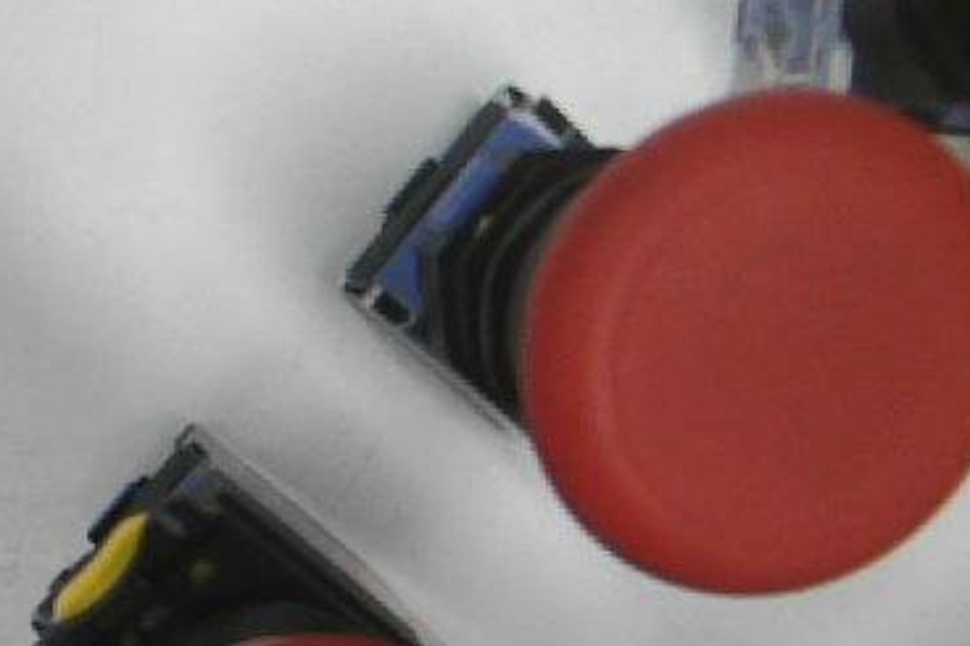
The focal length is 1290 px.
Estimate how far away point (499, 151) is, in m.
0.140
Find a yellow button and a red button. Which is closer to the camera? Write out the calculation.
Yellow button: pixel (101, 573), depth ~ 13.6 cm
Red button: pixel (768, 354), depth ~ 9.5 cm
Depths: 9.5 < 13.6
Closer to the camera: red button
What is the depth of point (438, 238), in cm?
13.7
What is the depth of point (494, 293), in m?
0.123
